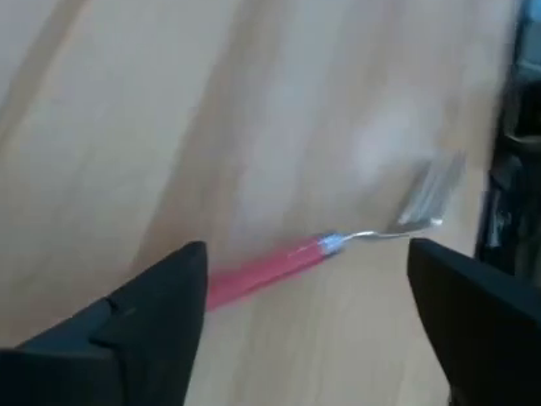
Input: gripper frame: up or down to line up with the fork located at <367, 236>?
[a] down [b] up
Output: a
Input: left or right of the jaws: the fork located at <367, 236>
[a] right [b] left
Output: a
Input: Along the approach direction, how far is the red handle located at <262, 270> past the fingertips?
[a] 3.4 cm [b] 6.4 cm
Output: a
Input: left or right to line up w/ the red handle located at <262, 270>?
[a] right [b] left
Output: b
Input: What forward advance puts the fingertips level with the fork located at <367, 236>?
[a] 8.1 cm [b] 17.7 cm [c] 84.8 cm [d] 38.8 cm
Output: a
